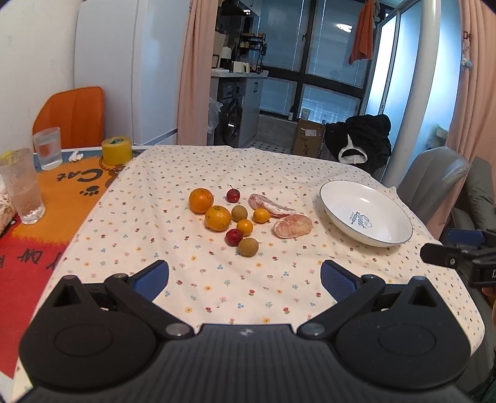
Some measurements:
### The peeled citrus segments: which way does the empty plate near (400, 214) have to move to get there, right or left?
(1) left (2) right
1

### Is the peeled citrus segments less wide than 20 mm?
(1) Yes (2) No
2

